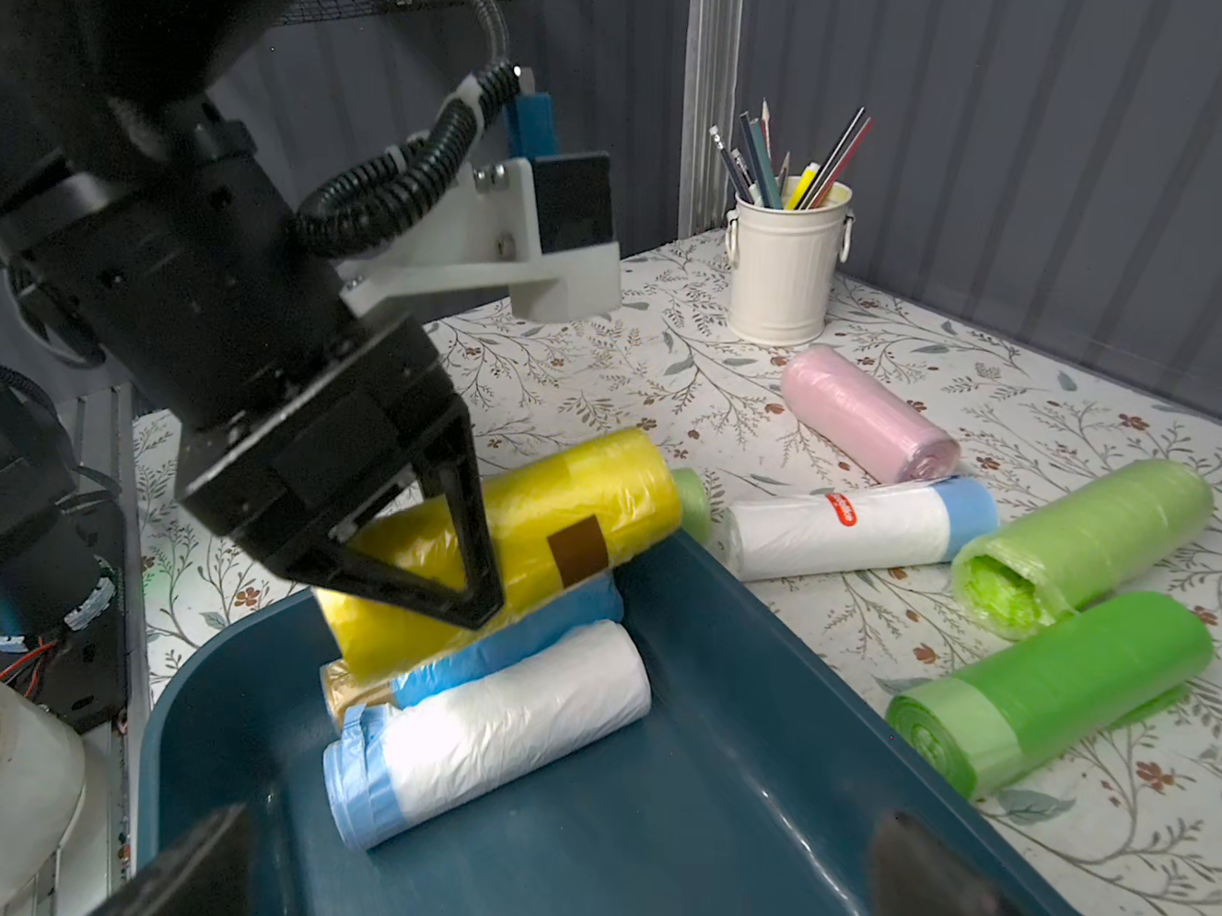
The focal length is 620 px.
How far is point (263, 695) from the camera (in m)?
0.29
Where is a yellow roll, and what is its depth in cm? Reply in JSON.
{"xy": [584, 509], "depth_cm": 22.2}
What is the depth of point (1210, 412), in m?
0.48
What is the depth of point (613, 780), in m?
0.29
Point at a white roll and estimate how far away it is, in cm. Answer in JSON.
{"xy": [412, 762], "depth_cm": 25.9}
